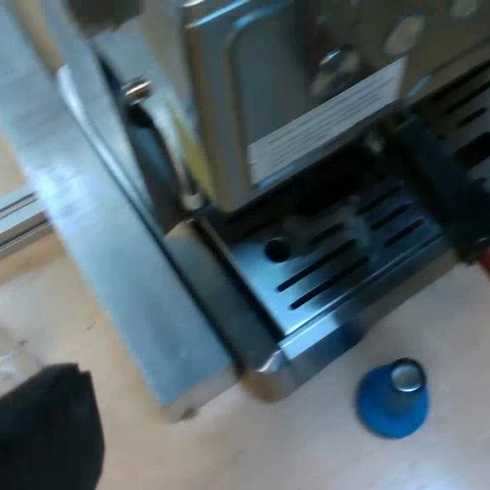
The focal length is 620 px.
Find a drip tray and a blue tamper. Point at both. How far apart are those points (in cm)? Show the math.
Drip tray: pixel (323, 277), depth ≈ 42.0 cm
Blue tamper: pixel (394, 398), depth ≈ 38.6 cm
Offset across the image ≈ 8.7 cm
Depth offset = 42.0 - 38.6 = 3.4 cm
Straight-line distance = √(offset across the image² + depth offset²) = √(8.7² + 3.4²) = 9.3 cm
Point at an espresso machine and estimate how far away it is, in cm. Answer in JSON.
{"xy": [301, 91], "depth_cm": 21.0}
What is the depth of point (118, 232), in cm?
43.8
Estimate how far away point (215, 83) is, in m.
0.182
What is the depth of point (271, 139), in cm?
22.2
